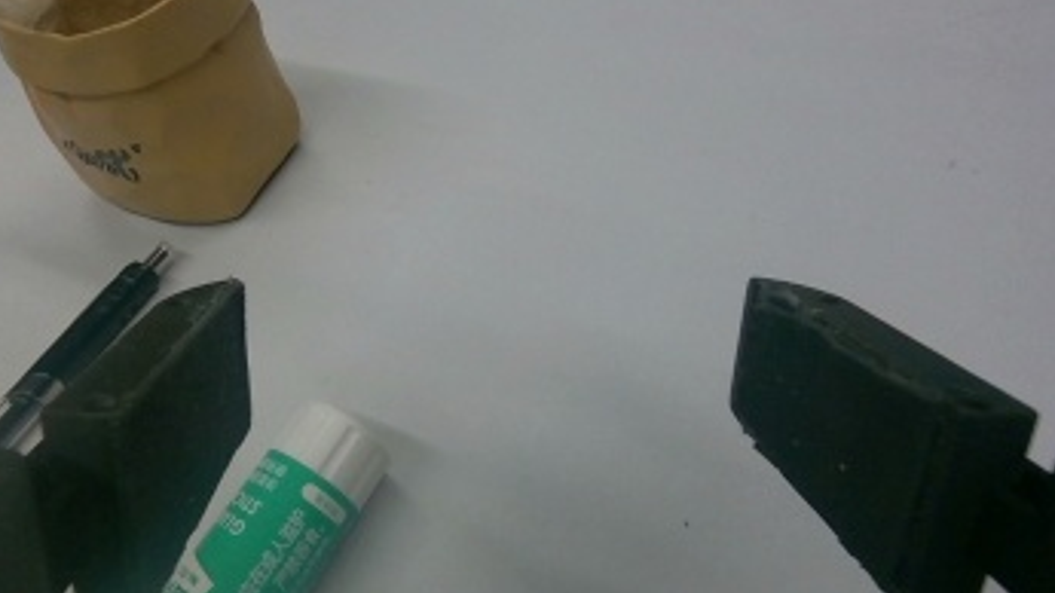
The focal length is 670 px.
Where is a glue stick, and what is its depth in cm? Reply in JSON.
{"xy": [249, 573], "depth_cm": 13.2}
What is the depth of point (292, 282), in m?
0.208
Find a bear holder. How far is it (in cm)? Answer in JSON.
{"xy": [172, 148], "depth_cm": 20.2}
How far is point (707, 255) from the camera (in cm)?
18.8
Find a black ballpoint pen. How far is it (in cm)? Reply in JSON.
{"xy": [117, 304], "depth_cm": 20.5}
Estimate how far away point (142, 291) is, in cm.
21.0
